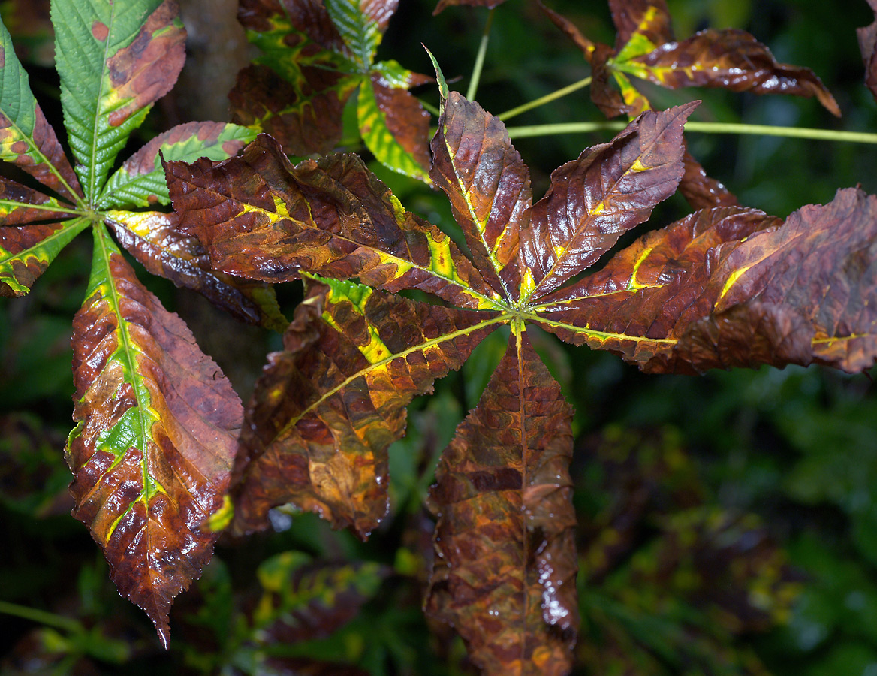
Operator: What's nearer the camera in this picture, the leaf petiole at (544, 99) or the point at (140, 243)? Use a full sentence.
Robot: Depth-wise, of the leaf petiole at (544, 99) and the point at (140, 243), the nearer is the point at (140, 243).
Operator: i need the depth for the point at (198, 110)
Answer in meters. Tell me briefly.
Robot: The point at (198, 110) sits 0.361 meters from the camera.
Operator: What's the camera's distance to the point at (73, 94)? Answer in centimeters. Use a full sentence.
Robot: Seen from the camera, the point at (73, 94) lies at a depth of 26.1 centimeters.
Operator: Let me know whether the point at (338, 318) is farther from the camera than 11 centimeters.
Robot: Yes
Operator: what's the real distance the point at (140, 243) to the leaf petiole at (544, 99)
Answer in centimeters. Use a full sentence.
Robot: Taking depth into account, the point at (140, 243) and the leaf petiole at (544, 99) are 19.3 centimeters apart.
